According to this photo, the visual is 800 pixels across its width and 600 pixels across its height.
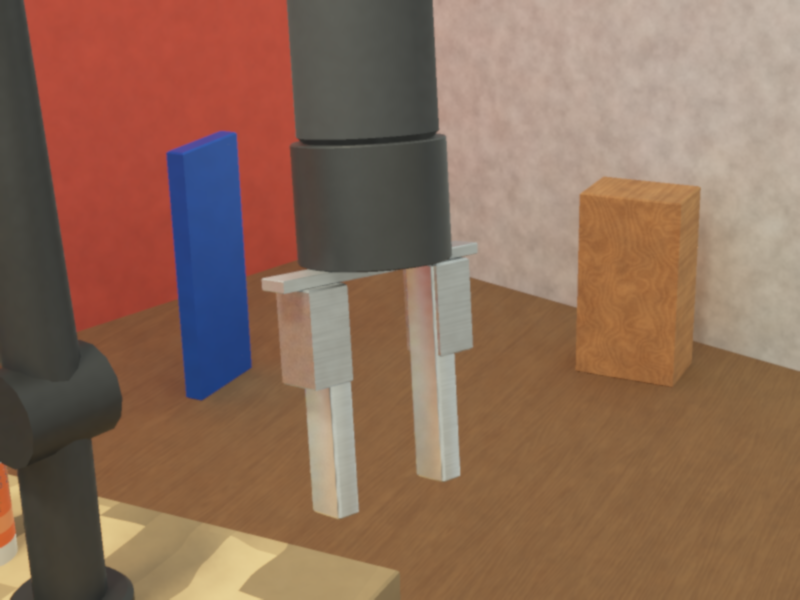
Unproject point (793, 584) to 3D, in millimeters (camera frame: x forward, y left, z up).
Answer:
(2625, -735, -532)

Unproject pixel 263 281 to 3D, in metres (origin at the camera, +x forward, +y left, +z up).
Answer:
(0.663, 0.064, 0.009)

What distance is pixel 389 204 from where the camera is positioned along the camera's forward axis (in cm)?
65.8

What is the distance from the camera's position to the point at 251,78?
13.719 ft

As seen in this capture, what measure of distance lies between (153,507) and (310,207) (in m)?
2.392

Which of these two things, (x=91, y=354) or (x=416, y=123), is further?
(x=91, y=354)

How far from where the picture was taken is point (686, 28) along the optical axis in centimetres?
352.7

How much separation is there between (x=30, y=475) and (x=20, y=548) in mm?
208

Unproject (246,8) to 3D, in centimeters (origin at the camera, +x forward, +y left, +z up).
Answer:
(410.8, 44.9, 85.2)

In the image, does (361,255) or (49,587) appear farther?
(49,587)

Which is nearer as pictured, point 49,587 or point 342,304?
point 342,304

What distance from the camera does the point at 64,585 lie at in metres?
0.933

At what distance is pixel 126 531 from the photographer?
3.647 ft

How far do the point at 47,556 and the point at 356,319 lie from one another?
3.053m

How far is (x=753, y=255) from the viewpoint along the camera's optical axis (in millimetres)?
3566

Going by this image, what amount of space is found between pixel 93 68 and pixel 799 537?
218.9 cm

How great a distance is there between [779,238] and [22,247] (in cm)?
289.3

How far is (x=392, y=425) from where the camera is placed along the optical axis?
10.874 ft

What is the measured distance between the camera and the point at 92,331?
12.909 feet

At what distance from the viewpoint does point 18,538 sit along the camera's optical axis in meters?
1.105

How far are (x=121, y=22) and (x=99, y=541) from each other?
3055 millimetres
